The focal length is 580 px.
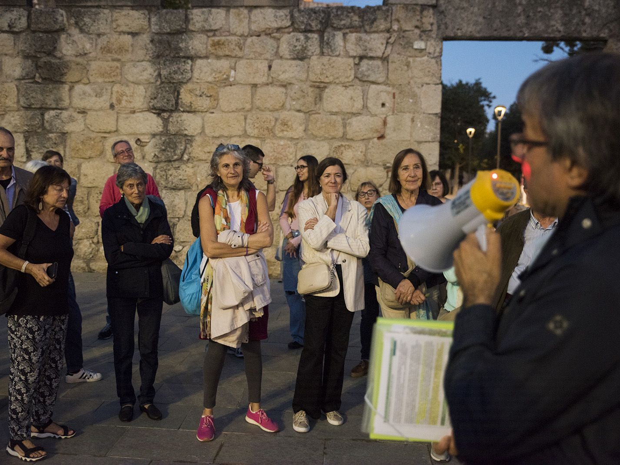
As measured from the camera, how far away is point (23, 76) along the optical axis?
8799 mm

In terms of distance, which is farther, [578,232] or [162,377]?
[162,377]

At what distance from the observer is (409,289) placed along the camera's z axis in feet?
12.8

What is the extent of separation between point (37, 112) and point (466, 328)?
9027mm

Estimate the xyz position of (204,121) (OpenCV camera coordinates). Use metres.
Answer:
(-1.59, -1.67, 8.75)

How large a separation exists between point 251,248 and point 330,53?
5385 millimetres

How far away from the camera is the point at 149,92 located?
8.73 metres

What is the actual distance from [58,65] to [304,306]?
5846 millimetres

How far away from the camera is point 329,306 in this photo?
4060mm

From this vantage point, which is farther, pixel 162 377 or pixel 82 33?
pixel 82 33

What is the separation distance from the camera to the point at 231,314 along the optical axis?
3.77 m

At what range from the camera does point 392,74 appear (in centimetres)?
847

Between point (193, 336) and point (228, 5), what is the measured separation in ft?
16.7

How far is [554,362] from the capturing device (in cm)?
112

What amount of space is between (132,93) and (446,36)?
15.5 ft

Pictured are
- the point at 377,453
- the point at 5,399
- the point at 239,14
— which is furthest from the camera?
the point at 239,14

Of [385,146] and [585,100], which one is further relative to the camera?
[385,146]

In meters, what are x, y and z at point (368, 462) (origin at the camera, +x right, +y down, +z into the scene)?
(0.35, 1.39, 3.51)

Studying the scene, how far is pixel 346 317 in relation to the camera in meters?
4.11

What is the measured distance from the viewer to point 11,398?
11.5 feet

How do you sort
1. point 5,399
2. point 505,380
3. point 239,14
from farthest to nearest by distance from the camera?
point 239,14 > point 5,399 > point 505,380

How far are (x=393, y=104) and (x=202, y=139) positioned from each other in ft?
9.55

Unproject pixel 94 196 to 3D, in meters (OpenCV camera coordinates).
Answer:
(-3.35, -0.57, 9.01)
